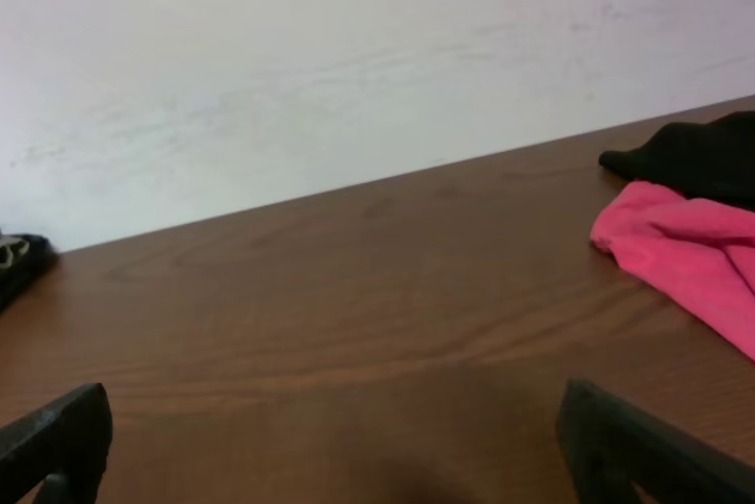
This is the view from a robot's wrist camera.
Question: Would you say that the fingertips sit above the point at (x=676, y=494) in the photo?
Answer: Yes.

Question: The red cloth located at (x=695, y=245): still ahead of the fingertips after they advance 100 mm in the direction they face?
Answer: yes

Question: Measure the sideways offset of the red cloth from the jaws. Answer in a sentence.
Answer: To line the gripper up with the red cloth, it needs to move 269 mm to the right.

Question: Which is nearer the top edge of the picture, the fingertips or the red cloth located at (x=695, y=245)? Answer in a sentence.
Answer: The red cloth located at (x=695, y=245) is nearer the top of the picture than the fingertips.

